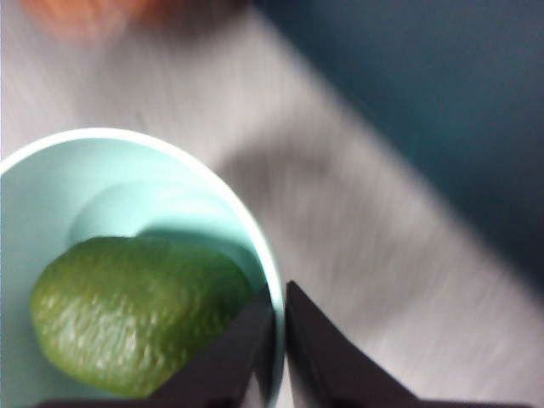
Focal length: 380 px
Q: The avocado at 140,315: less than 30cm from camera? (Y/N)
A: Y
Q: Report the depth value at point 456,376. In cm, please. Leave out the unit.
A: 18.7
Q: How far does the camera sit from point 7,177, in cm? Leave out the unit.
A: 12.7
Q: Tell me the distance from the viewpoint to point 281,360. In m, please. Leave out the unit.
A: 0.102
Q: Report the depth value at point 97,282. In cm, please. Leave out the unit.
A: 12.7
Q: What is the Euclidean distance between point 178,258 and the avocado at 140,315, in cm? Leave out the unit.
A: 2.2
